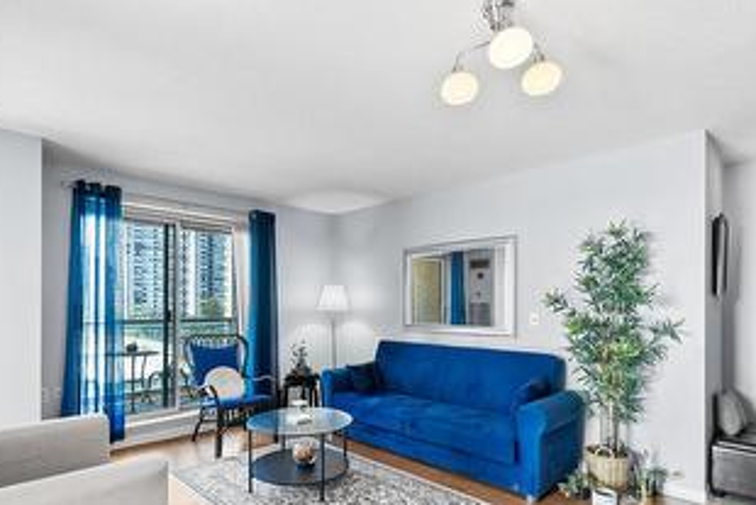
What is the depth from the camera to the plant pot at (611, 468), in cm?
301.4
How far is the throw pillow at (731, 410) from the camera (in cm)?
310.2
